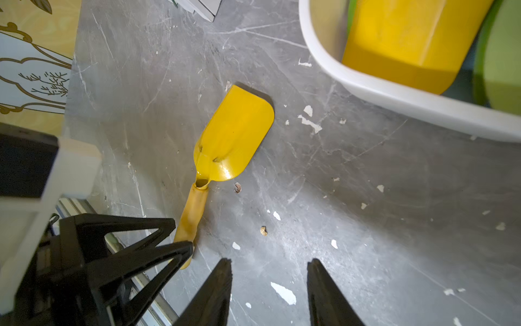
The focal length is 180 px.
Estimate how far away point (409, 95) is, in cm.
7.8
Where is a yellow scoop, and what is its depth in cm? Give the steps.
Pixel: (241, 121)
Endpoints: (193, 155), (231, 178)
Apparent size = sqrt((231 - 193)^2 + (178 - 155)^2) = 44 px
True size ≈ 4.5 cm
Distance = focal length * true size / apparent size = 180 * 4.5 / 44 = 18.4 cm
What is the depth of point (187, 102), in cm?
23.1
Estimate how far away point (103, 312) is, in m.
0.12
